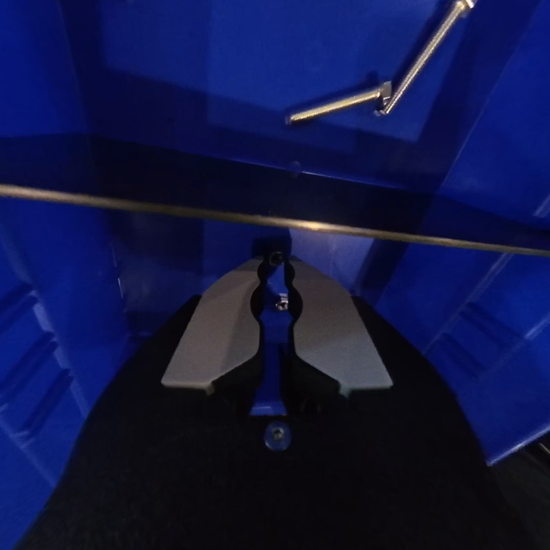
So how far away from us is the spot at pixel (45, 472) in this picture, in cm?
Approximately 9.7 cm.

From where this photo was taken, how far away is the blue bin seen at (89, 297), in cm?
Approximately 11.2 cm.

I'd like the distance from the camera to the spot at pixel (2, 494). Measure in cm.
Around 7.9 cm.

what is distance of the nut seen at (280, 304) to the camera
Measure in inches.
It's about 6.5 in away.

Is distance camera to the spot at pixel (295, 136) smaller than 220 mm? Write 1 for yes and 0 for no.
1

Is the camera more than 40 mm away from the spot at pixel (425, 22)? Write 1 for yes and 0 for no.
1

